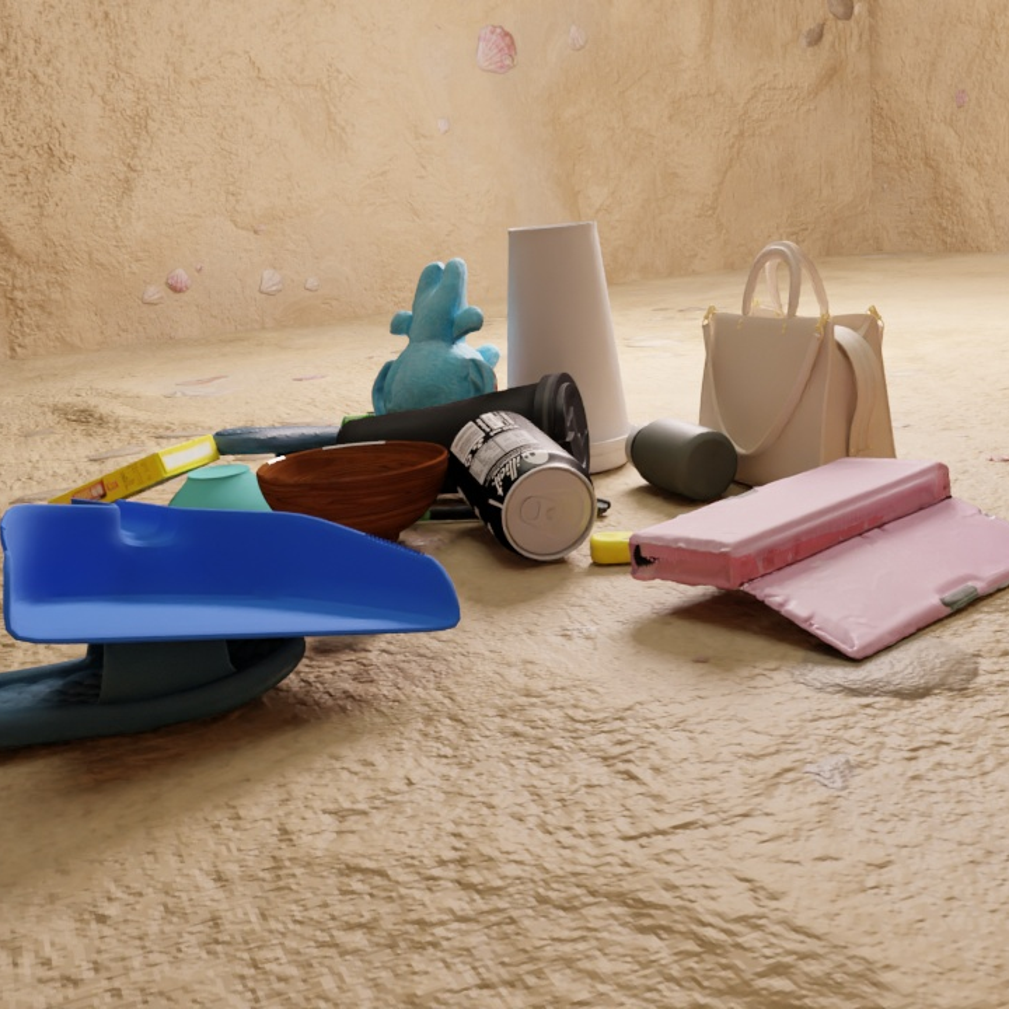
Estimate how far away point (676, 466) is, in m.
1.044
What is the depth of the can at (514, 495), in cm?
96.0
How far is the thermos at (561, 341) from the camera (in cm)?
119.6
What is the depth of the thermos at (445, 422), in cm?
111.3
